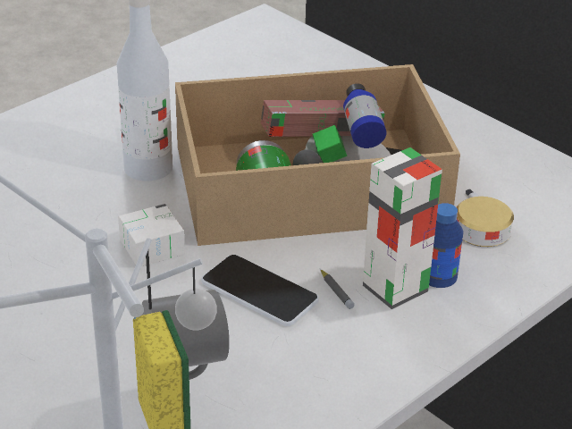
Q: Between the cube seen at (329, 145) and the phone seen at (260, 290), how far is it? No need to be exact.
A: My estimate is 0.3 meters.
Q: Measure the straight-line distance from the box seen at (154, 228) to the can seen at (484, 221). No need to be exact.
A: About 0.5 meters.
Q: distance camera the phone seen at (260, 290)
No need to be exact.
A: Maybe 1.7 meters.
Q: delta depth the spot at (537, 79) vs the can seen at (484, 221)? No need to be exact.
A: Just about 0.4 meters.
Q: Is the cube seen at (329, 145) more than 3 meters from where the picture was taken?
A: No
